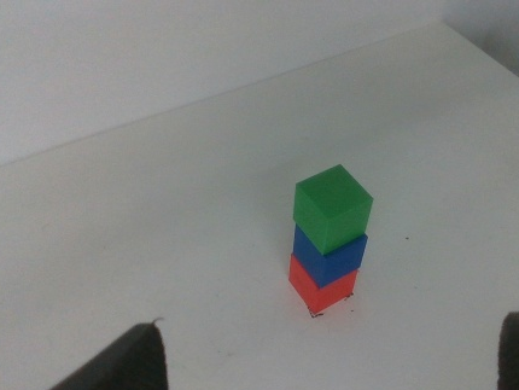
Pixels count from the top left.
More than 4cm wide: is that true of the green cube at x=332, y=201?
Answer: Yes.
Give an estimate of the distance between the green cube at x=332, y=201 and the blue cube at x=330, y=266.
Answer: About 7.3cm.
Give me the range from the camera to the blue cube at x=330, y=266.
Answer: About 50.6cm.
